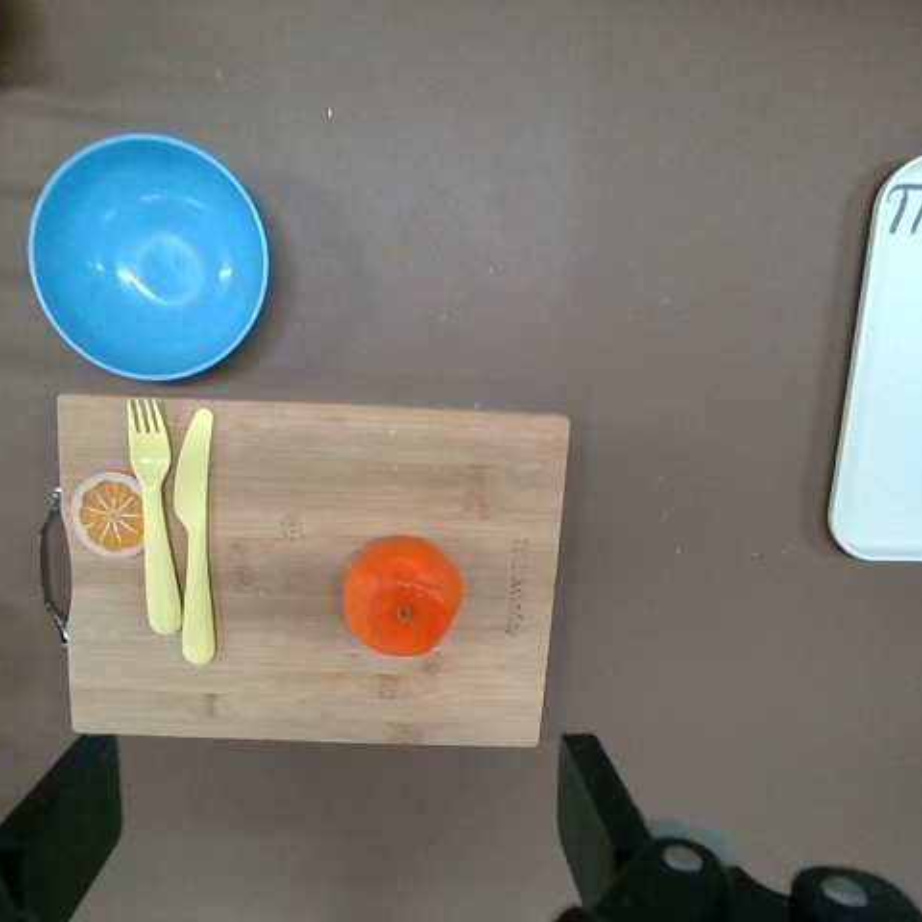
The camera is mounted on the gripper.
Which edge of the photo, right or left, is the cutting board near <312, 479> nearer to? -> left
Measuring x from the photo's centre, increasing to the right, is the cutting board near <312, 479>'s horizontal error negative or positive? -> negative
